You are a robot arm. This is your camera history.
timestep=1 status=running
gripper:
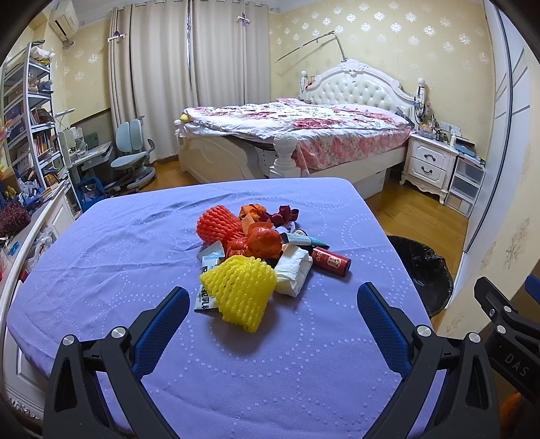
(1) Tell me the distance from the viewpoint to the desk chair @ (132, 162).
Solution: 184.1 centimetres
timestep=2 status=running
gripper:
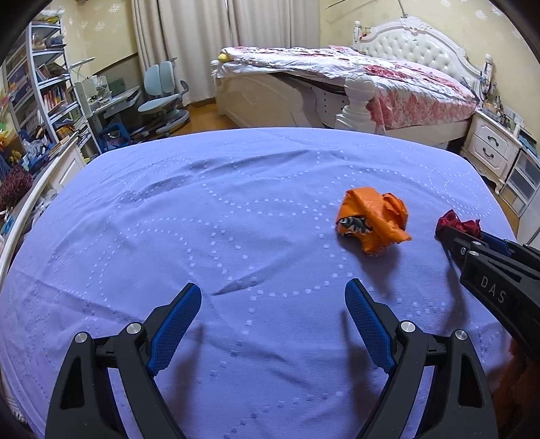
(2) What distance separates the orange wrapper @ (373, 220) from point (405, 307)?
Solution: 6.2 centimetres
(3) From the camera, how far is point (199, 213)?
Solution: 18.1 centimetres
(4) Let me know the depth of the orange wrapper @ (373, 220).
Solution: 12.1 centimetres
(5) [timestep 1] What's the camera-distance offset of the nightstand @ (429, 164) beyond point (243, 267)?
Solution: 131.5 centimetres
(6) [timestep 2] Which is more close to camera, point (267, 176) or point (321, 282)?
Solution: Point (321, 282)
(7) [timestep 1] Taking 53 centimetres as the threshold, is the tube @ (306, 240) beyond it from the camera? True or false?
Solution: False
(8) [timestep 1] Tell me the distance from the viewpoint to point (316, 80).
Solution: 254.9 centimetres
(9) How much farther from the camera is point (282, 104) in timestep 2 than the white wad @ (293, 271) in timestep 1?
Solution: 68.1 centimetres
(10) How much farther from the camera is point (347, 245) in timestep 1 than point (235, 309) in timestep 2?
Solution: 17.8 centimetres
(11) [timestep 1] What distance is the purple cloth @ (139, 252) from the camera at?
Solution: 30.7 centimetres
